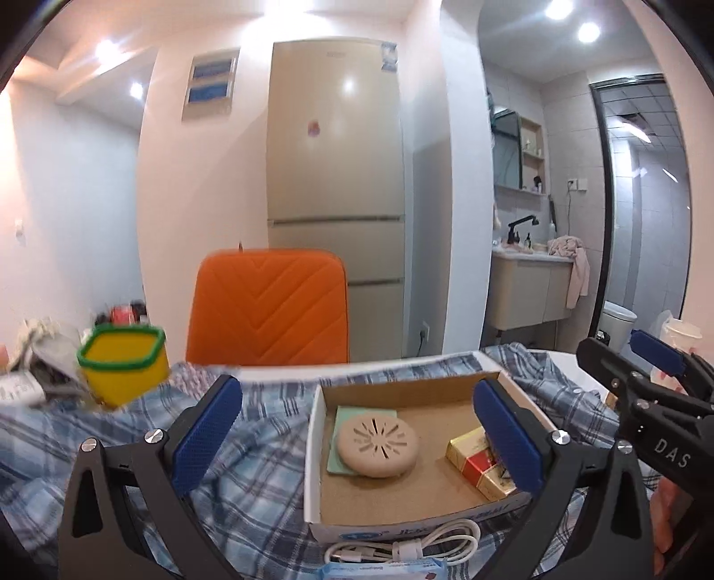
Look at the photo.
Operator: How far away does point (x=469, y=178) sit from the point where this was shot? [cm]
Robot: 109.5 cm
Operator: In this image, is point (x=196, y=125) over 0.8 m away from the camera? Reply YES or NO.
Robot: YES
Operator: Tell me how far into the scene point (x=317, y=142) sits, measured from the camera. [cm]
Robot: 88.3 cm
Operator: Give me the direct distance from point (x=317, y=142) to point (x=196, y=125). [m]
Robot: 0.928 m
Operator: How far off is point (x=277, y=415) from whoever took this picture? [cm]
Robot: 30.6 cm
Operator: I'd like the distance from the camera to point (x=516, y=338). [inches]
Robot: 76.3 in
